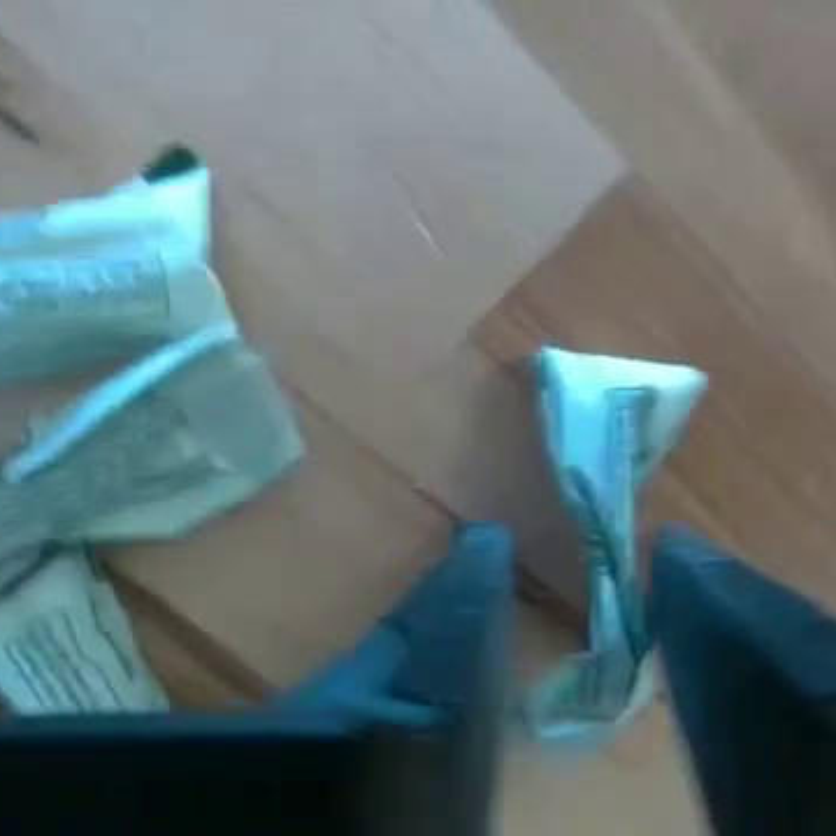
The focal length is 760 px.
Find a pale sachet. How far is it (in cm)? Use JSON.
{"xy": [614, 402], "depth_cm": 8.9}
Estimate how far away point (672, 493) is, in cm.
10.4
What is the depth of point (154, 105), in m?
0.086
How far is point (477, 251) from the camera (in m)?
0.094
